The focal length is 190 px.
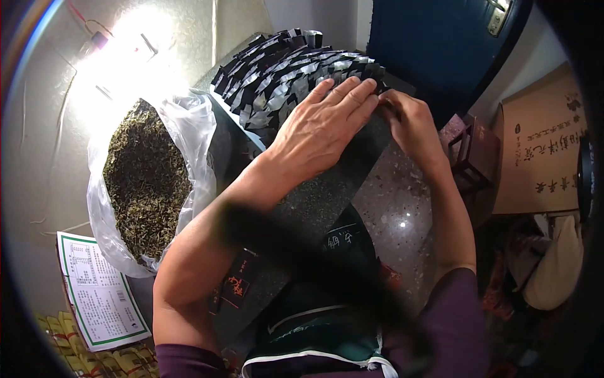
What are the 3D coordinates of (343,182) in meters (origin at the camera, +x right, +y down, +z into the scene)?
(0.084, 0.004, 0.358)

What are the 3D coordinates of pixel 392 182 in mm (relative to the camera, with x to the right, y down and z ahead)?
(554, 6, 1052)

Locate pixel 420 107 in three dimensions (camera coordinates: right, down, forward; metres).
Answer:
(0.161, -0.097, 0.205)

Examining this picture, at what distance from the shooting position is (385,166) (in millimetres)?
1060

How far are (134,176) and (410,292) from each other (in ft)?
4.351

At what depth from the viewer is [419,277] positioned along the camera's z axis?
0.866 meters

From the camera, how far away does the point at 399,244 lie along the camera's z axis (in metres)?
0.955

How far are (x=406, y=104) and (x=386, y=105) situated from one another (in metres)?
0.044

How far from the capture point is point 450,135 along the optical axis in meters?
1.077

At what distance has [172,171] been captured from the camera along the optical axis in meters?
0.329

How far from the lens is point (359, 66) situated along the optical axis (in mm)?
263

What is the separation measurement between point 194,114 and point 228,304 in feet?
1.177

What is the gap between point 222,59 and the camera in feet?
1.779

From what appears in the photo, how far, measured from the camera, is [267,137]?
26.3 centimetres

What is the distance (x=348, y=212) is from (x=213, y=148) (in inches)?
13.78

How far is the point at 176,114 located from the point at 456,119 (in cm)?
167.0

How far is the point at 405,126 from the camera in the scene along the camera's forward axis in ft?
0.736

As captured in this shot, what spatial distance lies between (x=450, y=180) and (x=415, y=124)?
0.335ft
